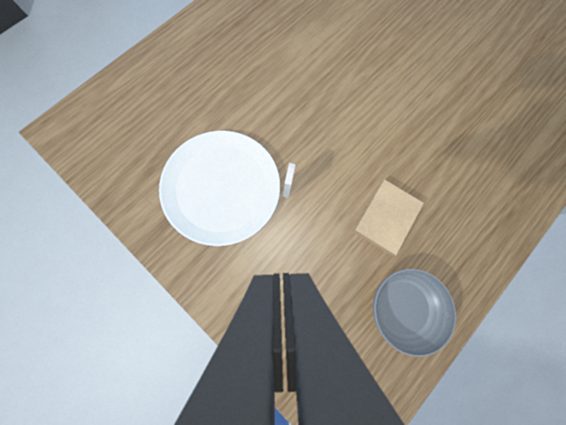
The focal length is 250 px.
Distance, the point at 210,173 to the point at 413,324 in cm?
28.1
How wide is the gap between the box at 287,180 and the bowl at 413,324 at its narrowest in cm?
13.5
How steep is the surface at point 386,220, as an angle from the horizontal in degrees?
0
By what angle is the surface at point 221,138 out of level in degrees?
30
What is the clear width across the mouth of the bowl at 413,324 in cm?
8.1
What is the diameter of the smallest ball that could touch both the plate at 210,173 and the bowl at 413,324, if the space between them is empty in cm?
13.5
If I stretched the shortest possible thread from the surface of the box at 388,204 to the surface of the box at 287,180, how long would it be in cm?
8.4
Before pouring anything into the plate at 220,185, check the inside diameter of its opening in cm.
13.2
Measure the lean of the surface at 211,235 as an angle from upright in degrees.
62
